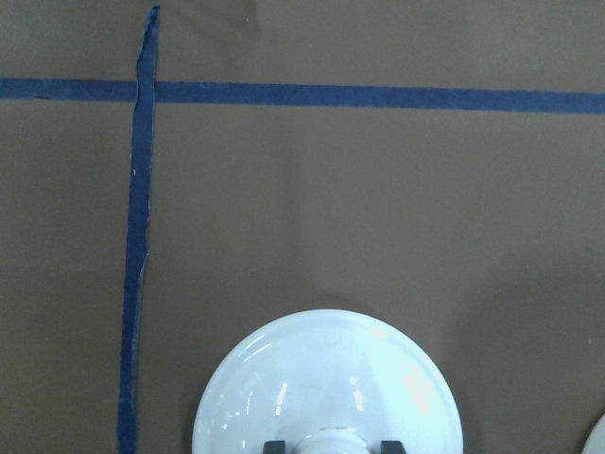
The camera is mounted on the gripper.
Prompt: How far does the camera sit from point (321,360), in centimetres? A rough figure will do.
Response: About 18 centimetres.

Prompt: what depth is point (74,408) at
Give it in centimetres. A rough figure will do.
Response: The depth is 19 centimetres.

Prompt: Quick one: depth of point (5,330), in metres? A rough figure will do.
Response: I'd estimate 0.19 metres.

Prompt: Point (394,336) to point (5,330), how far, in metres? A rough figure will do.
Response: 0.17 metres or so.

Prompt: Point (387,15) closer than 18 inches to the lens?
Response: yep

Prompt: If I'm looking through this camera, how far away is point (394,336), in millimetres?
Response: I'd estimate 180 millimetres.

